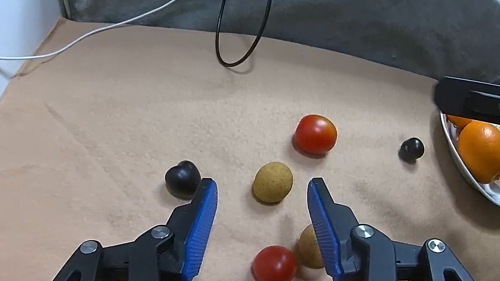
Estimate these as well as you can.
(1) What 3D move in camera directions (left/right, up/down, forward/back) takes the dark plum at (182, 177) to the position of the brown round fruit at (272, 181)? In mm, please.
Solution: right 55mm, down 4mm, forward 10mm
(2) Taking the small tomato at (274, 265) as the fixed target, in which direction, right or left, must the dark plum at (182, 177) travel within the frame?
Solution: right
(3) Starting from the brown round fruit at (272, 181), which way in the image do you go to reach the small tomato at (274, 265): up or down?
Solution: down
